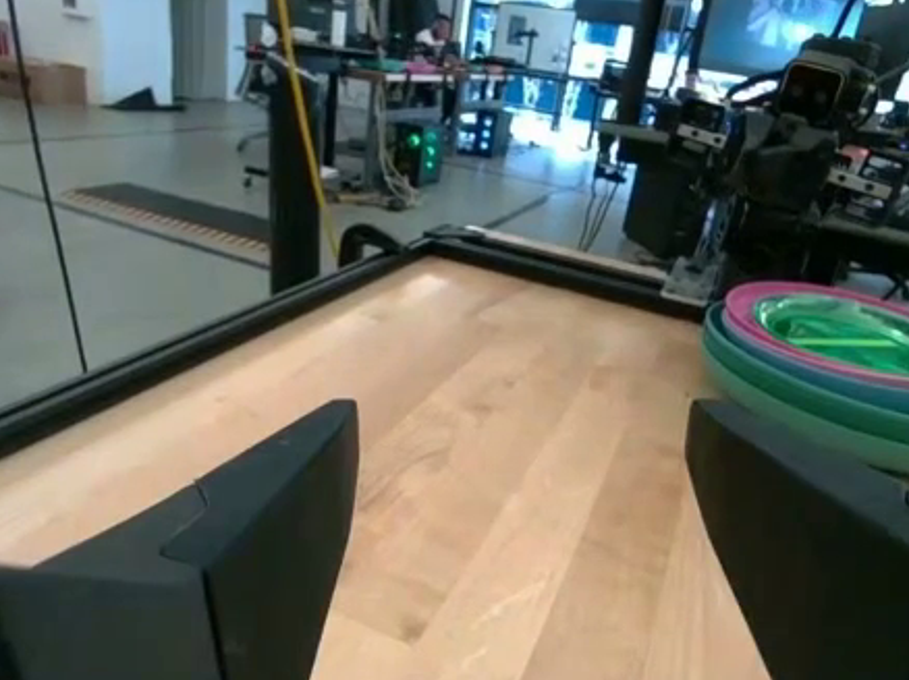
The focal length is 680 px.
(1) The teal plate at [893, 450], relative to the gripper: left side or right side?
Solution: right
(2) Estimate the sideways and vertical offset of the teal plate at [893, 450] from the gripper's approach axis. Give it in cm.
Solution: 27.9 cm right, 18.0 cm down
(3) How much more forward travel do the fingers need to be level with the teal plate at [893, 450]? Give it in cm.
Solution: 29.8 cm
